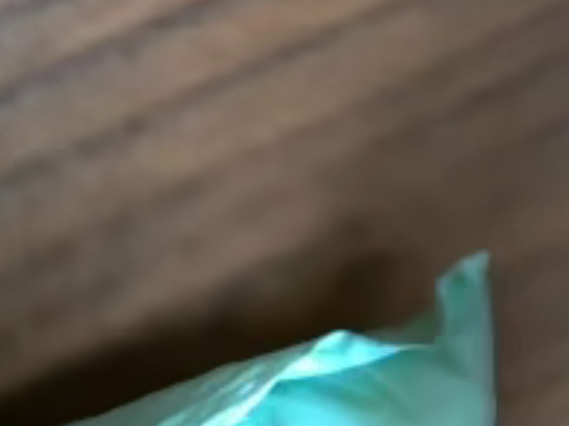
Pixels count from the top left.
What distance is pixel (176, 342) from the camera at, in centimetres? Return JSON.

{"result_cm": 10.1}

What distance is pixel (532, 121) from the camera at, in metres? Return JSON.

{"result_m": 0.124}

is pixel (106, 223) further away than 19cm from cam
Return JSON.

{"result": false}

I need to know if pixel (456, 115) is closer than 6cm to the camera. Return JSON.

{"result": false}

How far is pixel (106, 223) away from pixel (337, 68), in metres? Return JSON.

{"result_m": 0.030}

